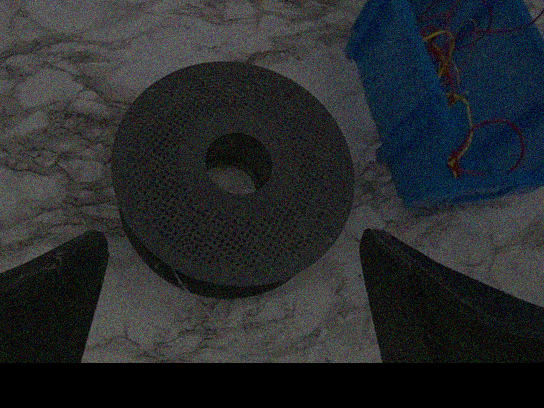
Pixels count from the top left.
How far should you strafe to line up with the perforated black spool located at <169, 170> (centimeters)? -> left 6.0 cm
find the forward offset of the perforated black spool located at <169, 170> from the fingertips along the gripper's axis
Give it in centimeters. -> about 14.5 cm
